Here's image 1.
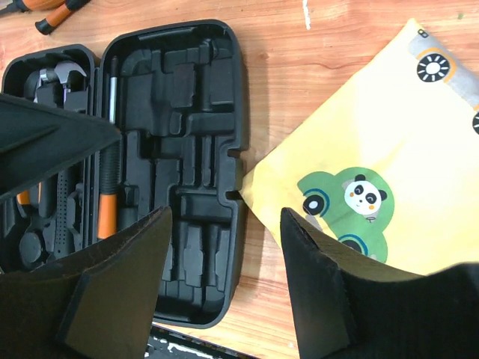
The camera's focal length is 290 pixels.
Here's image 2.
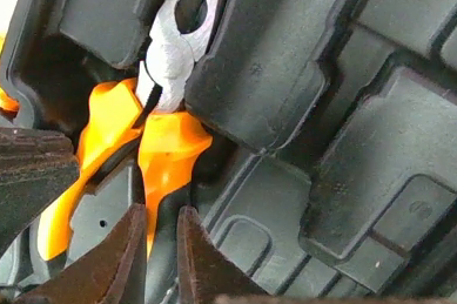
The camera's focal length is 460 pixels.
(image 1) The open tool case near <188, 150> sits 0.115 m from the gripper's fingertips.
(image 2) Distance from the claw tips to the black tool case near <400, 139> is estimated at 0.075 m.
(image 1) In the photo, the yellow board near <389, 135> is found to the right of the gripper.
